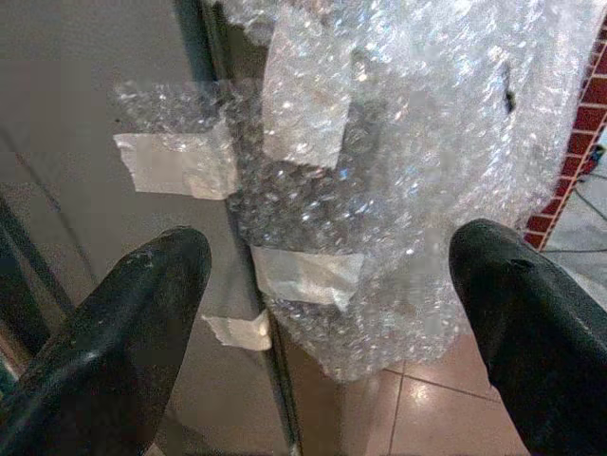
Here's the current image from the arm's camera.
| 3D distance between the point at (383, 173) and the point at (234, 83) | 72 mm |
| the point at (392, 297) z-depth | 218 mm |
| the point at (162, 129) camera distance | 188 mm |
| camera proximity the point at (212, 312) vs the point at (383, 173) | The point at (383, 173) |
